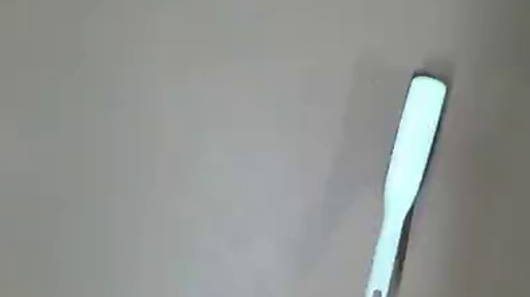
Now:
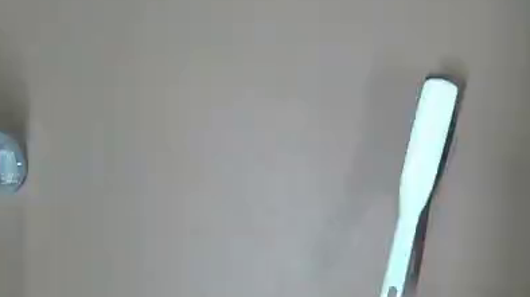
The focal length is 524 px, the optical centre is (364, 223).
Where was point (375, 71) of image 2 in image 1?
[360, 68]
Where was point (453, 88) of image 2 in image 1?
[442, 86]
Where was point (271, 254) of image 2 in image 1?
[248, 256]
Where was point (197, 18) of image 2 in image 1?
[171, 6]
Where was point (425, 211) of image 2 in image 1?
[410, 213]
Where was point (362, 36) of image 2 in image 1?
[346, 31]
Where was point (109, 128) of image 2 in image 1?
[75, 121]
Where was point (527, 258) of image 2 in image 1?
[511, 261]
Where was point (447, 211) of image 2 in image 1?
[431, 213]
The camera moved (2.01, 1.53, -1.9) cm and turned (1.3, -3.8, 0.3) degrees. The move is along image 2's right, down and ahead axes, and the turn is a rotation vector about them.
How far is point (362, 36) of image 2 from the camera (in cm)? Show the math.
Same point in image 1: (346, 31)
Lens distortion: small
Without the rotation = (346, 31) rotated by (-1.3, 3.8, -0.3) degrees = (380, 44)
Parallax in x = 380 - 362 = 18 px
Pixels from centre = 380 - 364 = 16 px
Depth = (focal length * move right - pixels from centre * move ahead) / parallax = (524 * 2.01 - 16 * (-1.9)) / 18 = (1053.24 - (-30.4)) / 18 = 1083.64 / 18 = 60.2 cm
